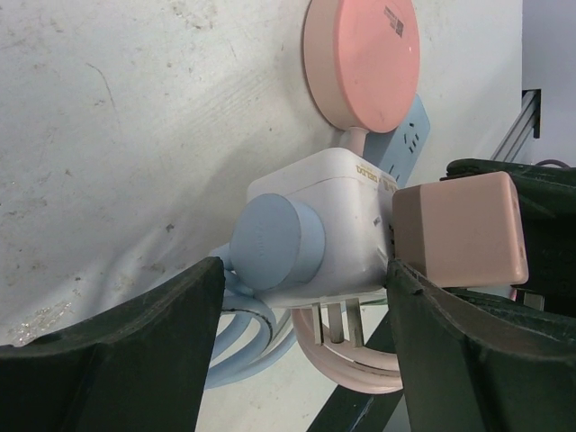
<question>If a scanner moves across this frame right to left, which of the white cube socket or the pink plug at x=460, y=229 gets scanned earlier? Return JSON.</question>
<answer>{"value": "the pink plug"}</answer>
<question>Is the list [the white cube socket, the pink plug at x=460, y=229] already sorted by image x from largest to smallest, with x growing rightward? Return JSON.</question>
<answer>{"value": "no"}</answer>
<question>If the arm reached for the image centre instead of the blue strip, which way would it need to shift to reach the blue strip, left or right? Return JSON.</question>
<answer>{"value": "right"}</answer>
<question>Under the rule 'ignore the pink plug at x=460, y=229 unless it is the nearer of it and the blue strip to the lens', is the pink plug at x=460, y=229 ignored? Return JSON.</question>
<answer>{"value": "no"}</answer>
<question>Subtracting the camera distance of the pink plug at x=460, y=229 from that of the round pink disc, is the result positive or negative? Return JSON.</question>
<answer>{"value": "positive"}</answer>
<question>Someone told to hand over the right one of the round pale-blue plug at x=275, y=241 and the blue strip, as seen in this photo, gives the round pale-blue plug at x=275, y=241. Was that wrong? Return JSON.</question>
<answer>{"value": "yes"}</answer>
